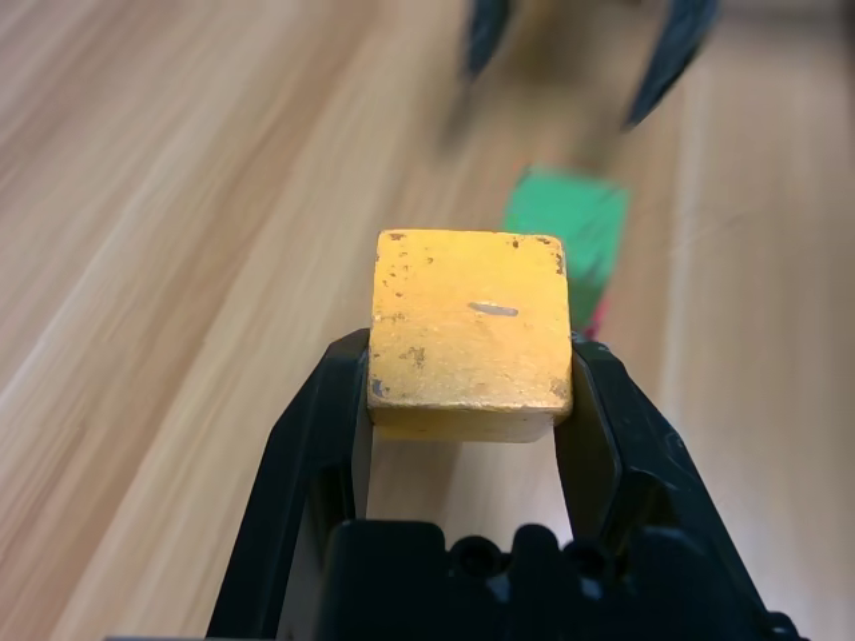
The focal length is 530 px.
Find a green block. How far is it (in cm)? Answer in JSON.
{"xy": [580, 210], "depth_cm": 18.4}
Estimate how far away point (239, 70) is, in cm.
37.1
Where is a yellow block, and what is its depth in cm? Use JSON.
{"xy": [470, 347], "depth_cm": 10.8}
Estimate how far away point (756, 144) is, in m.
0.289
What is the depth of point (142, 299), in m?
0.284
